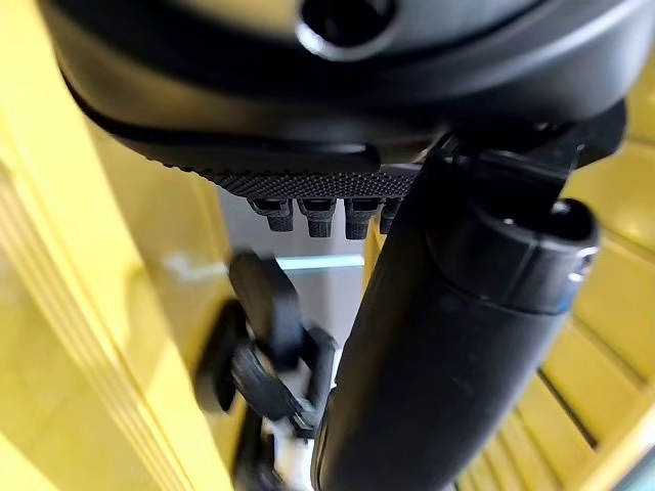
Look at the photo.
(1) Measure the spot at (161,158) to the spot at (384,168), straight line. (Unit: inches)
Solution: 2.0in
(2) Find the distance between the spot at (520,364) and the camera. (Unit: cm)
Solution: 6.7cm
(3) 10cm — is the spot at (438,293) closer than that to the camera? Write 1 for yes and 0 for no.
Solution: 1
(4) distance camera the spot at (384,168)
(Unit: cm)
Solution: 7.6cm
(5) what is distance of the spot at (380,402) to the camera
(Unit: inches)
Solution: 3.2in
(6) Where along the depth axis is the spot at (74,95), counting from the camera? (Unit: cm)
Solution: 6.3cm
